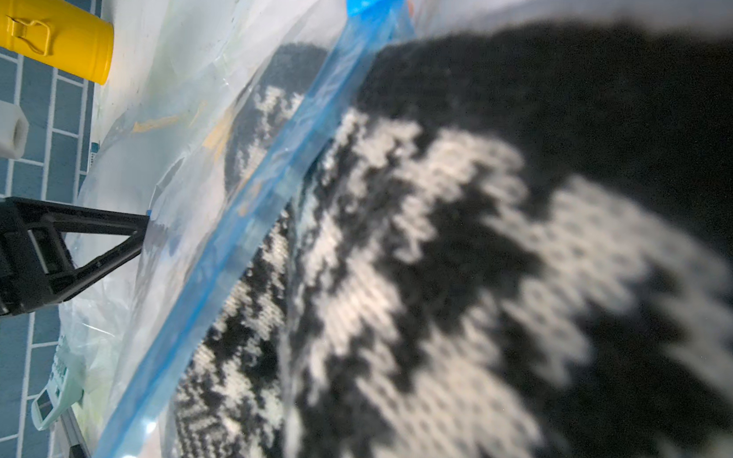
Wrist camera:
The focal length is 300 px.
### What's the depth of the point at [138, 46] in this frame?
The camera is 38.0 cm from the point at [138, 46].

### Does the point at [141, 229] appear deeper in the image than the point at [48, 353]?
No

### Which one is farther, camera-wise: the point at [41, 245] or the point at [235, 349]?
The point at [41, 245] is deeper.

### So how far away from us is the point at [59, 20] in this picture?
It's roughly 42.7 cm from the lens.

